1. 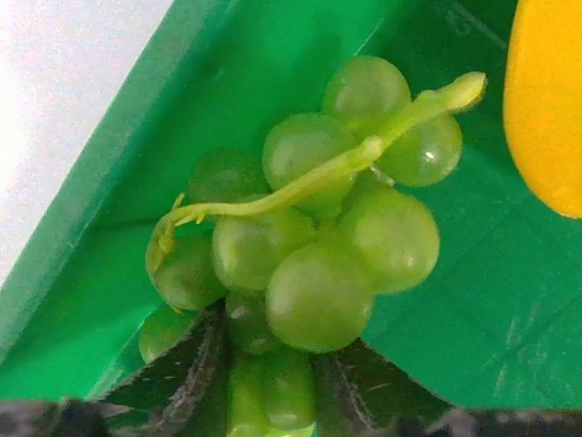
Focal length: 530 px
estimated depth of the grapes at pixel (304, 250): 4 inches
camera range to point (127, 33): 7 inches
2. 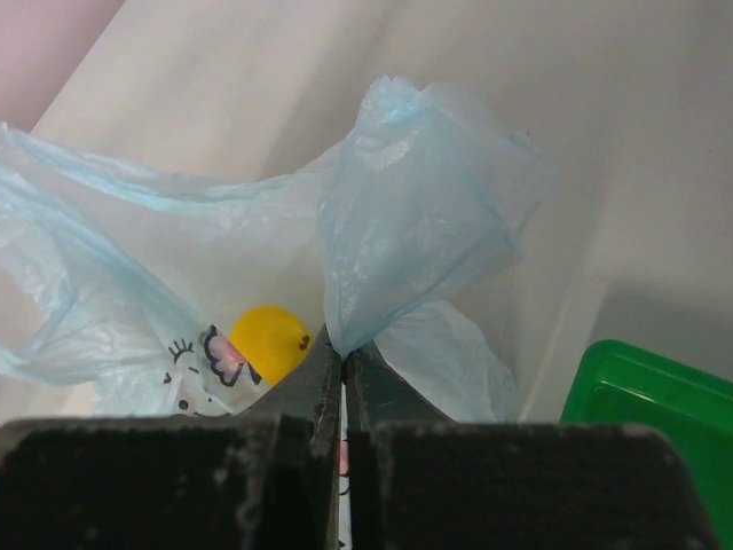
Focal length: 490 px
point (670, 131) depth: 18 inches
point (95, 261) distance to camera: 11 inches
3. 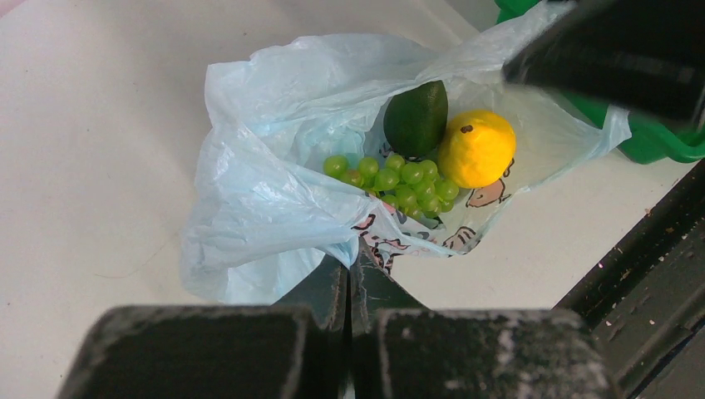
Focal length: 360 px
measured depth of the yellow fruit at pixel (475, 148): 12 inches
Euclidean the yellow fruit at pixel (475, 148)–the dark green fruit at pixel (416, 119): 2 inches
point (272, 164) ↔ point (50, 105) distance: 17 inches
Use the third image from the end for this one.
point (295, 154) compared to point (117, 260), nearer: point (295, 154)
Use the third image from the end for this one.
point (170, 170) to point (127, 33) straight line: 3 inches
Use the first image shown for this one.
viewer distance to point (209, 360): 4 inches
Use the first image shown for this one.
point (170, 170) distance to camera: 5 inches
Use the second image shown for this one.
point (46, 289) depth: 11 inches
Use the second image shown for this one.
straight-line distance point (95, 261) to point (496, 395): 12 inches
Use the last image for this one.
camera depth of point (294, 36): 17 inches
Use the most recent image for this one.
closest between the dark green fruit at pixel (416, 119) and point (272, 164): point (272, 164)
